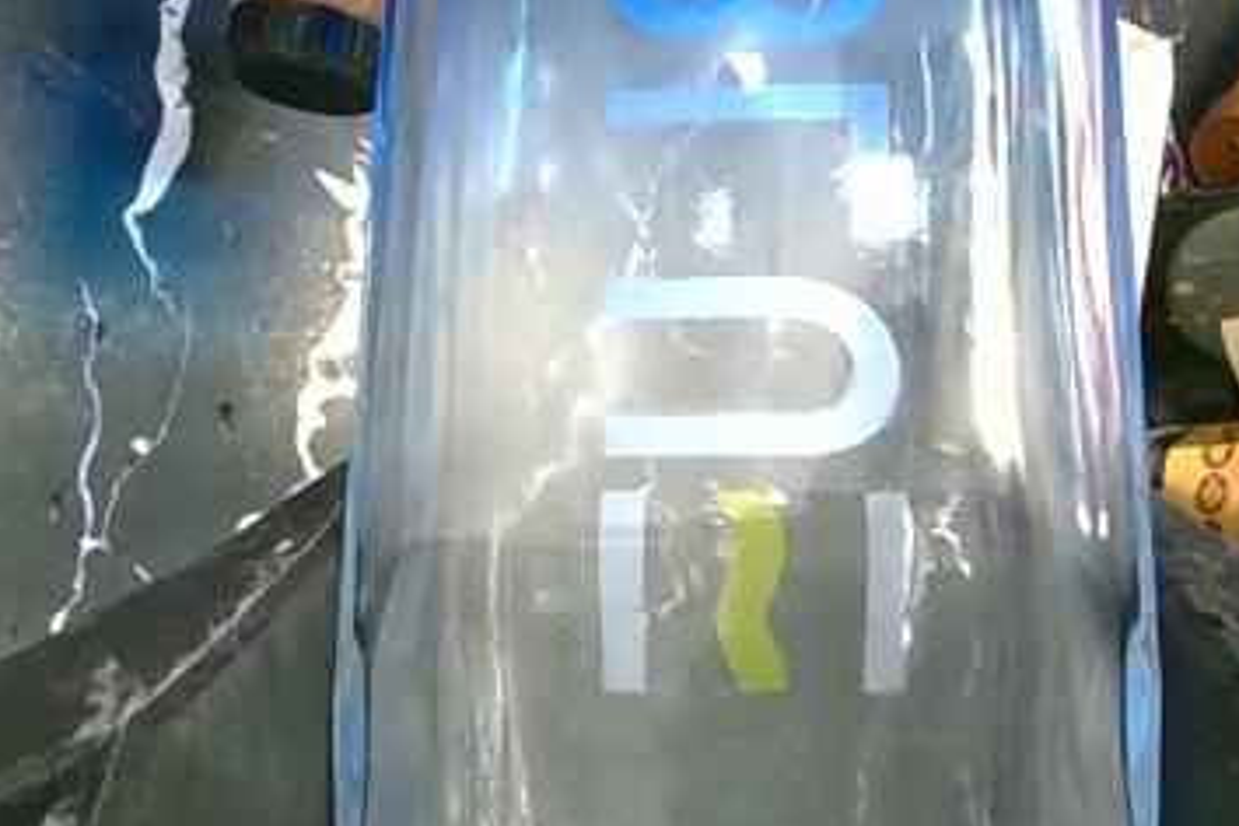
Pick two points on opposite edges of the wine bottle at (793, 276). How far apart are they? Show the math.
Physical size ~ 5.9 cm
Edges: (372, 276), (1135, 276)
Size in pixels = 1135 - 372 = 763 px
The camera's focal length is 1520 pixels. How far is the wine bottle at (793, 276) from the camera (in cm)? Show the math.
Depth = focal length * physical size / size in pixels = 1520 * 5.9 / 763 = 11.8 cm
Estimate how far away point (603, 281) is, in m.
0.116
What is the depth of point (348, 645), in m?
0.109
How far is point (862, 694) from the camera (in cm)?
10.8
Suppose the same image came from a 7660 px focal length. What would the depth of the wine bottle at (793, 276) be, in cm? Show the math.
Depth = focal length * physical size / size in pixels = 7660 * 5.9 / 763 = 59.2 cm
